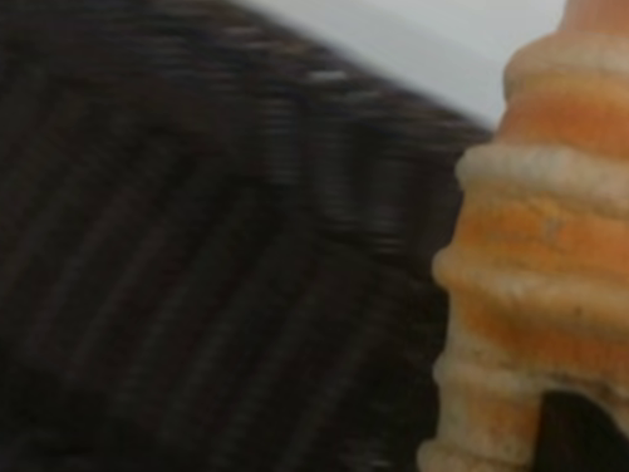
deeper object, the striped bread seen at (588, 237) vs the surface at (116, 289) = surface at (116, 289)
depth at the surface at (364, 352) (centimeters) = 29
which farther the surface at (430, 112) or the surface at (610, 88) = surface at (430, 112)
